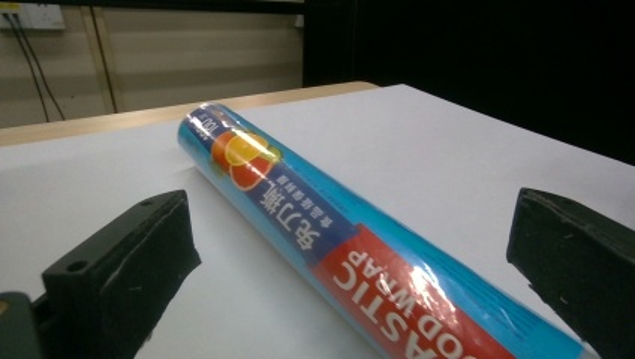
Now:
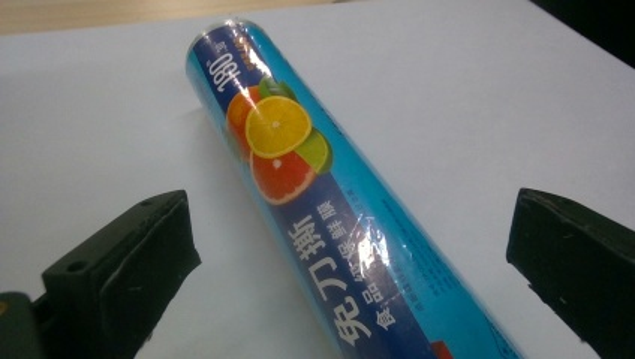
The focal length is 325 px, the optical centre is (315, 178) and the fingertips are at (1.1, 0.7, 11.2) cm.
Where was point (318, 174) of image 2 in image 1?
[275, 163]
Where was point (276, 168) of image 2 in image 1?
[248, 167]
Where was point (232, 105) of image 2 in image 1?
[215, 145]
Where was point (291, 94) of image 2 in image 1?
[253, 131]
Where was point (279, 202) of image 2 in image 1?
[251, 187]
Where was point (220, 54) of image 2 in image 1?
[203, 120]
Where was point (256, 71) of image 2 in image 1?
[229, 124]
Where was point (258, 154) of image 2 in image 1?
[235, 165]
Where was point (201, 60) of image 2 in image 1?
[190, 127]
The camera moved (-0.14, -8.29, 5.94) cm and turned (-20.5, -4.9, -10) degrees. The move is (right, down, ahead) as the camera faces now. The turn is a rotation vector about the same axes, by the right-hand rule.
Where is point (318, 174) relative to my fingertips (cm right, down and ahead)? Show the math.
In image 1: (275, 163)
Lens distortion: small
With the camera's turn undone = (275, 163) rotated by (20.5, 4.9, 10) degrees = (315, 35)
Disparity in y = 35 - 174 = -139 px
Pixels from centre = 35 - 178 = -143 px
Depth = (focal length * move down - pixels from centre * move ahead) / disparity = (325 * (-8.29) - (-143) * 5.94) / (-139) = (-2694.25 - (-849.42)) / (-139) = -1844.83 / (-139) = 13.3 cm
Right of the camera = (x - centre x) * depth / focal length = (318 - 315) * 13.3 / 325 = 0.1 cm
Down from the camera = (y - centre y) * depth / focal length = (174 - 178) * 13.3 / 325 = -0.2 cm
From the fingertips = (right, down, depth) - fingertips = (0.1, -0.2, 13.3) - (1.1, 0.7, 11.2) = (-1.0, -0.9, 2.1) cm
Is that point where the fingertips would close? no
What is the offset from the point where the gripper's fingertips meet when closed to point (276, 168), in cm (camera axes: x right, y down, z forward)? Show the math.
In image 1: (248, 167)
Lens distortion: small
With the camera's turn undone = (248, 167) rotated by (20.5, 4.9, 10) degrees = (286, 35)
Disparity in y = 35 - 168 = -133 px
Pixels from centre = 35 - 178 = -143 px
Depth = (focal length * move down - pixels from centre * move ahead) / disparity = (325 * (-8.29) - (-143) * 5.94) / (-133) = (-2694.25 - (-849.42)) / (-133) = -1844.83 / (-133) = 13.9 cm
Right of the camera = (x - centre x) * depth / focal length = (276 - 315) * 13.9 / 325 = -1.7 cm
Down from the camera = (y - centre y) * depth / focal length = (168 - 178) * 13.9 / 325 = -0.4 cm
From the fingertips = (right, down, depth) - fingertips = (-1.7, -0.4, 13.9) - (1.1, 0.7, 11.2) = (-2.8, -1.1, 2.7) cm
Is that point where the fingertips would close? no
